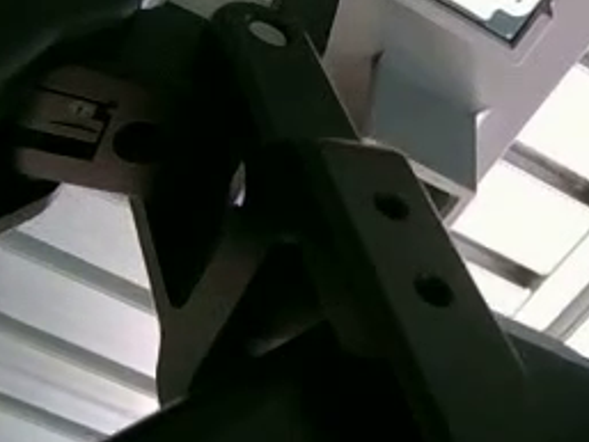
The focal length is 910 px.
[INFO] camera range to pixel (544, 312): 30.9 centimeters
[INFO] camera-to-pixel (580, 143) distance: 26.6 centimeters
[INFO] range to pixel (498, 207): 28.6 centimeters
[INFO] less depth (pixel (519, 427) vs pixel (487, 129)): Pixel (519, 427)
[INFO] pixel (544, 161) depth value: 27.5 centimeters
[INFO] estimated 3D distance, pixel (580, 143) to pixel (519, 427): 21.2 centimeters
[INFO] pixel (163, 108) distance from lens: 10.4 centimeters
